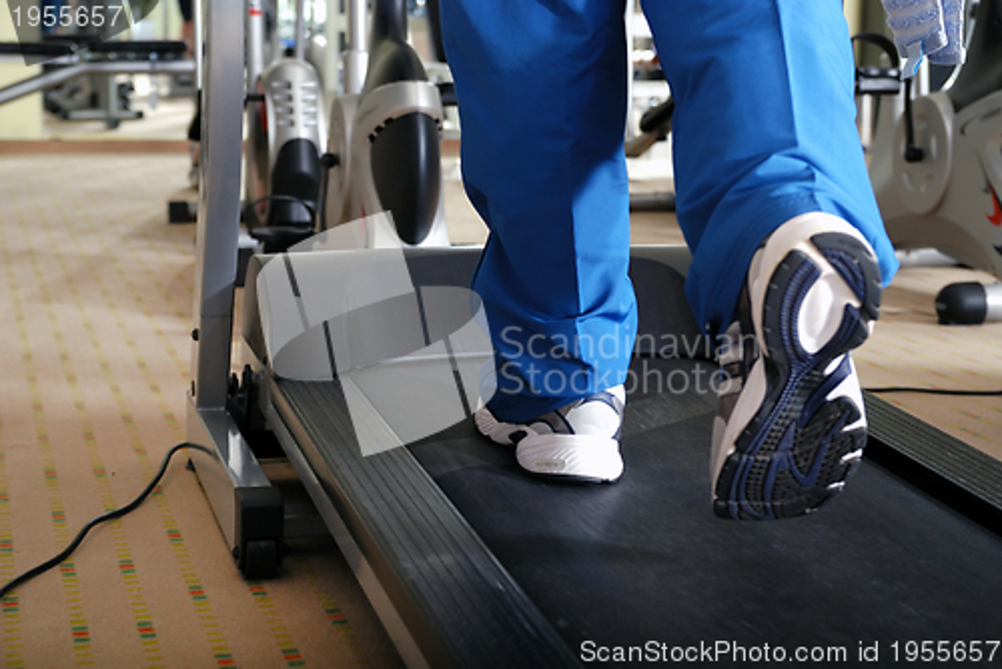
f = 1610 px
Question: In this image, is the white sneaker at (796, 371) narrower than 0.05 metres? Return a boolean.
Answer: false

Question: how long the white sneaker at (796, 371) in real life
Answer: ~0.27 metres

